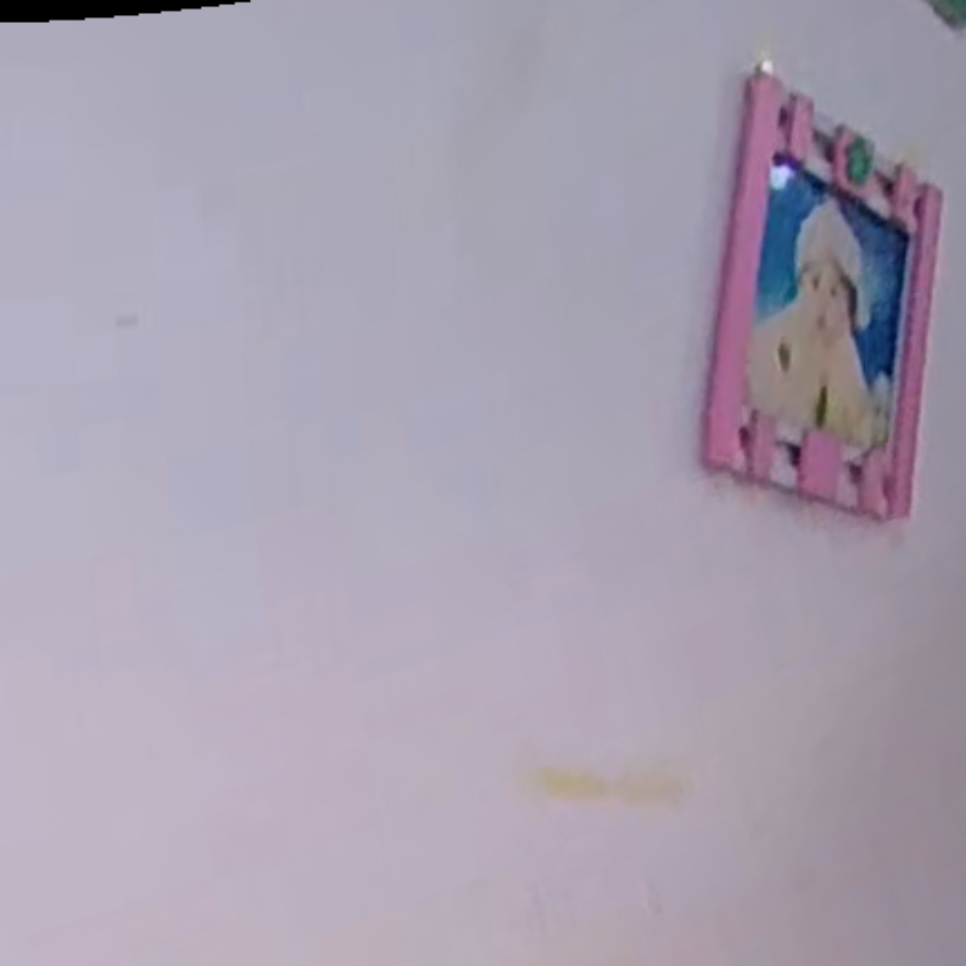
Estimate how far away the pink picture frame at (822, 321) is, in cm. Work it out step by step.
Edge pixels: (763, 66), (896, 519)
Actual span ≈ 44.2 cm
Apparent span = √((896 - 763)² + (519 - 66)²) = 472 px
Focal length ≈ 1570 px
Distance = focal length · actual span / apparent span = 1570 · 44.2 / 472 = 147.0 cm
